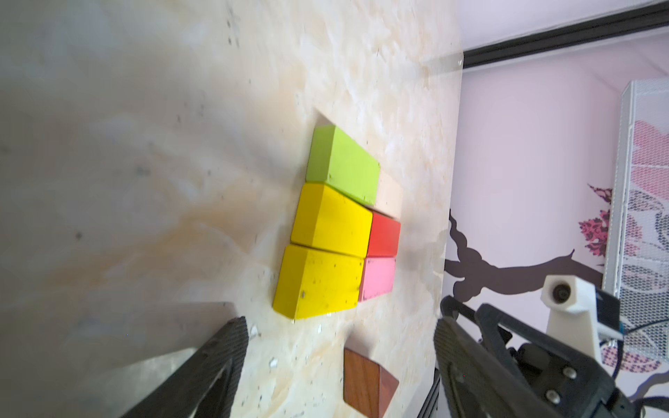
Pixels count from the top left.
Prompt: Quick one: the point at (441, 155) or the point at (592, 249), which is farther out from the camera?
Response: The point at (592, 249)

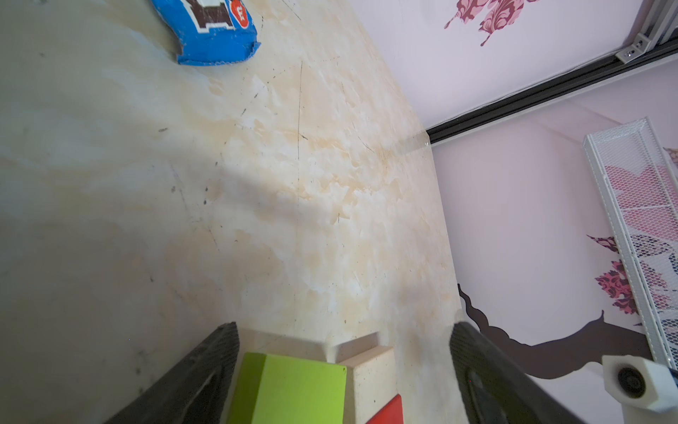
Prompt: Quick one: the point at (143, 123) or the point at (329, 292), which is farther out from the camera?
Response: The point at (329, 292)

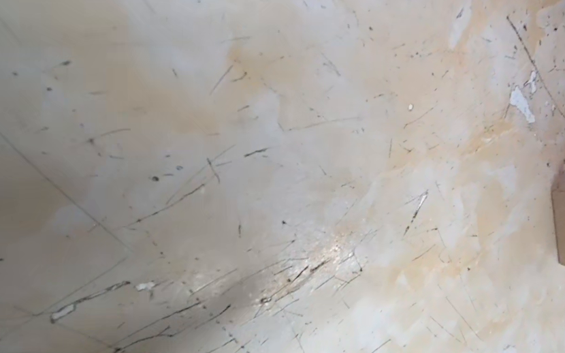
Prompt: Quick one: the point at (33, 249) or the point at (393, 170), which is farther out from the camera?
Response: The point at (393, 170)

